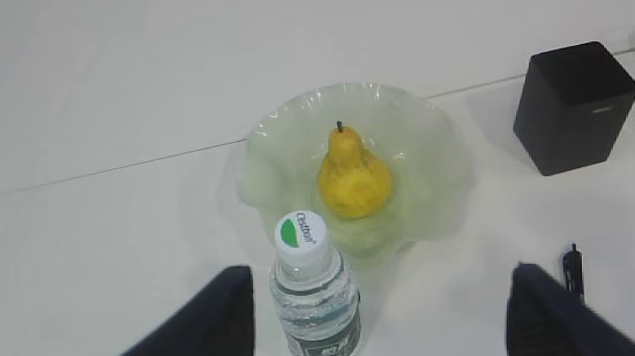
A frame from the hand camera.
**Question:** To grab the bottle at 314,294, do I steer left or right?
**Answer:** left

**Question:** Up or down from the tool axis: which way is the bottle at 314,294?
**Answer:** down

